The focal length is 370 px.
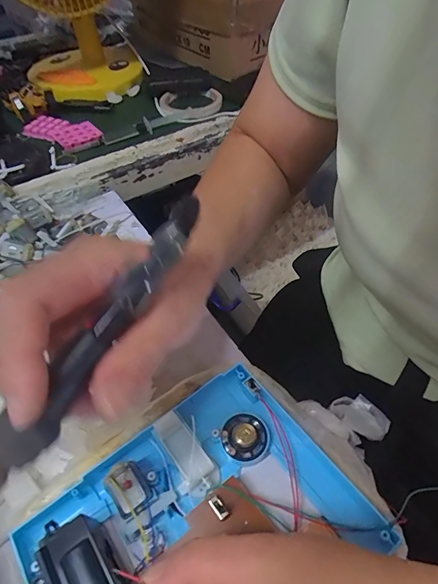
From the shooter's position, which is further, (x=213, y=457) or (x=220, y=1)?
(x=220, y=1)

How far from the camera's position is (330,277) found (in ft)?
1.37

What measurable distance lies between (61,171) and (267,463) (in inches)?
16.38

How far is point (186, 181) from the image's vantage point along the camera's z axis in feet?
1.75

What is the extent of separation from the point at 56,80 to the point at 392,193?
59.4 centimetres

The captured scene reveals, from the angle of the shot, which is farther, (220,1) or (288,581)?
(220,1)

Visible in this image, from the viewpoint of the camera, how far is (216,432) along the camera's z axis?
23.2cm

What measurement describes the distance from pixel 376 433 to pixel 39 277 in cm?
21.6

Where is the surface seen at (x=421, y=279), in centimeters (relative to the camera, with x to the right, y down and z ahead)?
(12.4, -0.8, 22.7)

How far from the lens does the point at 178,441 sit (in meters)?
0.23

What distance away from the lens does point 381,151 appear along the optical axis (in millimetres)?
226

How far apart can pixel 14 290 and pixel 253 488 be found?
0.18m

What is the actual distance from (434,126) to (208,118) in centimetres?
41.0

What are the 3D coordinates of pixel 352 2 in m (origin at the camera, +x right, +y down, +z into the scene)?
(0.077, -0.168, 0.216)

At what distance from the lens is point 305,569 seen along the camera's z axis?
13.5 cm

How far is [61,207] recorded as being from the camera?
43.2 cm

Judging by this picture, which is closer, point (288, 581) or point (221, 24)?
point (288, 581)

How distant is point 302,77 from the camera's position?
0.27 m

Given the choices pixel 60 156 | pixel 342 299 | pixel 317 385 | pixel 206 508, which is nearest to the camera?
pixel 206 508

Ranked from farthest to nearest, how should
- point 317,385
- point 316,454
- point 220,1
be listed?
point 220,1, point 317,385, point 316,454

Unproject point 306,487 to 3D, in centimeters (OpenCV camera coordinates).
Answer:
(5.1, 11.5, 21.9)

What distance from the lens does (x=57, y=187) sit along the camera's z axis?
1.441 feet

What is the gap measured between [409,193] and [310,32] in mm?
130
